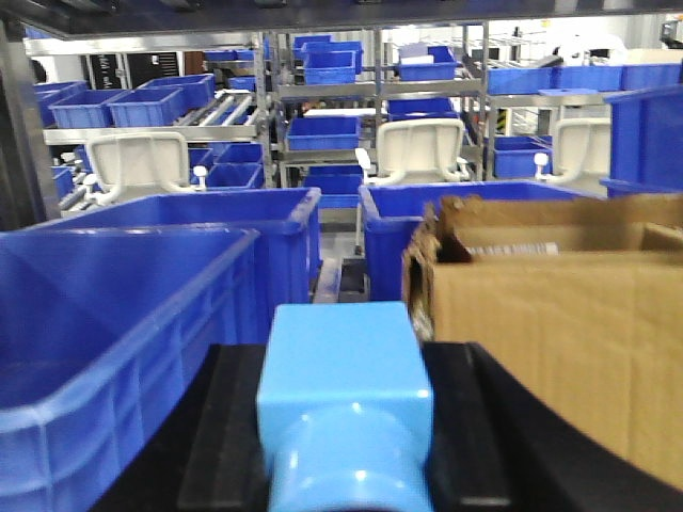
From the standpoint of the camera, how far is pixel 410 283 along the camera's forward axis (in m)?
0.33

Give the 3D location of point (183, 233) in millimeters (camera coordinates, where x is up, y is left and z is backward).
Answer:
(8, 167, -565)

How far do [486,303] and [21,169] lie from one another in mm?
597

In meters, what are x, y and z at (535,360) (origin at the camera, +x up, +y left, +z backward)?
(-0.068, -0.111, -0.302)

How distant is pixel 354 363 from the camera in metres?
0.09

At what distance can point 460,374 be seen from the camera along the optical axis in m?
0.10

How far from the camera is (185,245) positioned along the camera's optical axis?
0.56m

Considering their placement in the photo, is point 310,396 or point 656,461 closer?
point 310,396

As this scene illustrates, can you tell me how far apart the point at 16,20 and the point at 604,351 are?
0.84m

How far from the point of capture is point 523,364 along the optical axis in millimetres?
303

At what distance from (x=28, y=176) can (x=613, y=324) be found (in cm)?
64.8

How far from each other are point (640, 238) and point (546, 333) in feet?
0.77

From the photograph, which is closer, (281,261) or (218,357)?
(218,357)

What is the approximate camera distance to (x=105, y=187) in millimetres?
1934

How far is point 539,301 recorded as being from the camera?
0.960 feet

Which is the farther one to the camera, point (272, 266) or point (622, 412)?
point (272, 266)

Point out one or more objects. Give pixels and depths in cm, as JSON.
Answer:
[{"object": "light blue block", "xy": [344, 364], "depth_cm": 9.1}, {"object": "cardboard box", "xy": [555, 341], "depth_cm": 29.8}]

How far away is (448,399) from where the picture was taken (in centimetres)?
9.1
